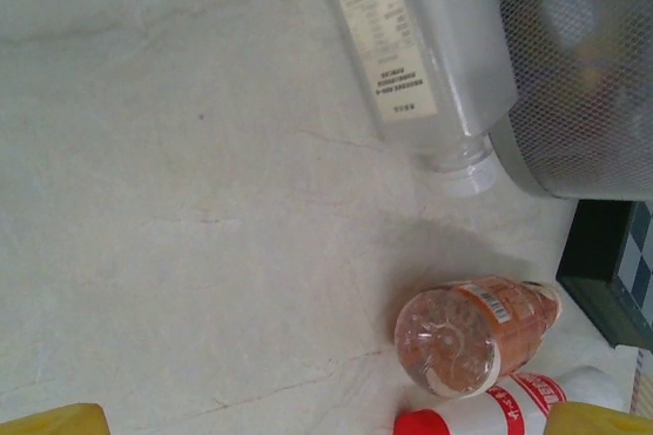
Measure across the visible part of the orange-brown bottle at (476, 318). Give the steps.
Actual span ≈ 5.1 cm
Edge pixels: (467, 282), (493, 383)
Span in pixels = √((493 − 467)² + (383 − 282)²) = 104 px
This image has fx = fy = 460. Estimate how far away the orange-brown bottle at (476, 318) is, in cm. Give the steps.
Distance from the camera = focal length × actual span / span in pixels = 460 × 5.1 / 104 = 22.6 cm
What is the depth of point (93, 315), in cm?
16.2
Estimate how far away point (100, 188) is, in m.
0.160
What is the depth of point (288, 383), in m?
0.220
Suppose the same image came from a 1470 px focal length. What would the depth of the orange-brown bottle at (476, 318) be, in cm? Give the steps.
Distance from the camera = focal length × actual span / span in pixels = 1470 × 5.1 / 104 = 72.1 cm
